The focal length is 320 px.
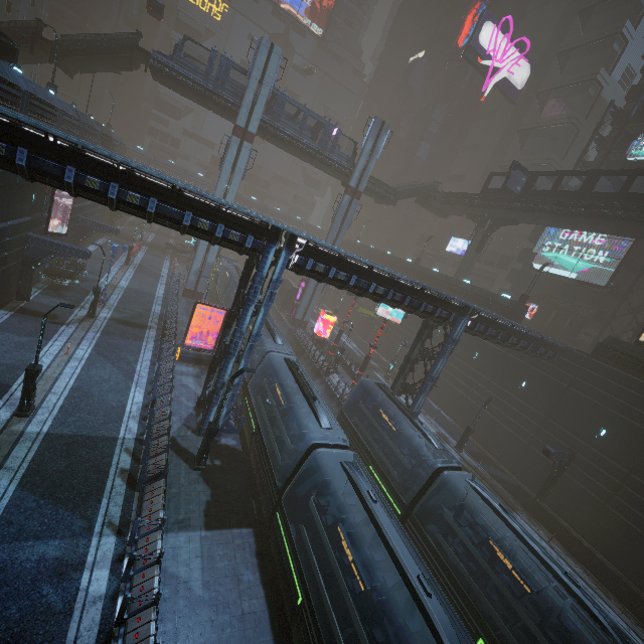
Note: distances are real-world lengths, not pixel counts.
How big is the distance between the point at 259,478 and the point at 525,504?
71.0ft

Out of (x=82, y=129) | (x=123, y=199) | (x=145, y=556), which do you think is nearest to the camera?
(x=145, y=556)

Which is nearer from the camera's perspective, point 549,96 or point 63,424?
point 63,424

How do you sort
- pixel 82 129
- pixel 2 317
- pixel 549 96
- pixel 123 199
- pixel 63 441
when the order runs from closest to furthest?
pixel 123 199
pixel 63 441
pixel 2 317
pixel 82 129
pixel 549 96

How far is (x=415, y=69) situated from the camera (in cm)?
7725

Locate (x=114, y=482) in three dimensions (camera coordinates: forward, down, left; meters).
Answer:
(13.33, 6.64, 8.60)

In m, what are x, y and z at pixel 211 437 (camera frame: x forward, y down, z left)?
(15.14, 5.42, 5.18)

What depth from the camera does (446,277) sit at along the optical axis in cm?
4184

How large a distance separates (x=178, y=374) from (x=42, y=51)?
31.4m

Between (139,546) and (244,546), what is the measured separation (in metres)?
3.89

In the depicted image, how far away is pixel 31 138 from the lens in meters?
10.6

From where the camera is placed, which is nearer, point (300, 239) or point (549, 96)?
point (300, 239)

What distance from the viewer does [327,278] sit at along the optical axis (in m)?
16.8

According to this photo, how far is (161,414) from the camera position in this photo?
17312mm

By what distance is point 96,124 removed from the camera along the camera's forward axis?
3312 cm

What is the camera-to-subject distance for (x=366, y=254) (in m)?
58.9

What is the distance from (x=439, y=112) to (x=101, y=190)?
79.3 meters

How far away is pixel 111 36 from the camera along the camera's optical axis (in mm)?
28188

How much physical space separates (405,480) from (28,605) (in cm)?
1620

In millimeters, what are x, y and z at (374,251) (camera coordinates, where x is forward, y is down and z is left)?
(57375, -12640, -9413)

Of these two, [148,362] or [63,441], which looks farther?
[148,362]

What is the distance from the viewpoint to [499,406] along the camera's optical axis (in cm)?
3097

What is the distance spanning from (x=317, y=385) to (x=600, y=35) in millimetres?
64674
